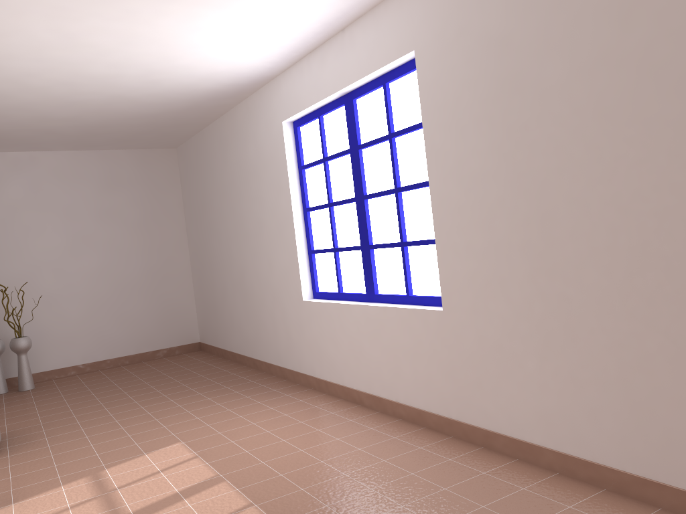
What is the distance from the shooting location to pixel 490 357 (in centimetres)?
299

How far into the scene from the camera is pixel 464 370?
3.18 meters

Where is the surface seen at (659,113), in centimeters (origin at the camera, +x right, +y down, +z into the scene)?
(113, -51, 212)

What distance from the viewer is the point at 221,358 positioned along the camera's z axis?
259 inches

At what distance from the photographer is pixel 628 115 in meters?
2.22

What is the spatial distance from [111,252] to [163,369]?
156 cm

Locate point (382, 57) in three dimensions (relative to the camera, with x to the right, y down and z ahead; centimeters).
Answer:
(23, -117, 348)

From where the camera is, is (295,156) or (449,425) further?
(295,156)

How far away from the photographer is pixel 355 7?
11.3 feet

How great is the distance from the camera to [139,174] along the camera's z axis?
23.1ft

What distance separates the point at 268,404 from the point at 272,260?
1.31 metres

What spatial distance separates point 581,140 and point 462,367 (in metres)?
1.36

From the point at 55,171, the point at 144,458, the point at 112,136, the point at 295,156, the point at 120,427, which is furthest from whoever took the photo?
the point at 55,171

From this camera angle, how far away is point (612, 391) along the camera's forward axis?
2.41 meters

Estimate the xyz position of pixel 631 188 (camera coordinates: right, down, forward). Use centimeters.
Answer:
(109, -26, 224)

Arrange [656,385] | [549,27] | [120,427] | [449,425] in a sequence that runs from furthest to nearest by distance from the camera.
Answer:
1. [120,427]
2. [449,425]
3. [549,27]
4. [656,385]

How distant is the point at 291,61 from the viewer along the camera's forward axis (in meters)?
4.34

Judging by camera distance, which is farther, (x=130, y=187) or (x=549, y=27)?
(x=130, y=187)

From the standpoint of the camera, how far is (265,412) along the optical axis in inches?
166

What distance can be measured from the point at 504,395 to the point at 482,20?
5.94ft

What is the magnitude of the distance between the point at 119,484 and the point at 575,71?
9.81 feet

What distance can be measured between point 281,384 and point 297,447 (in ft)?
5.30

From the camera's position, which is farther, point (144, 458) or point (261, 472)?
point (144, 458)
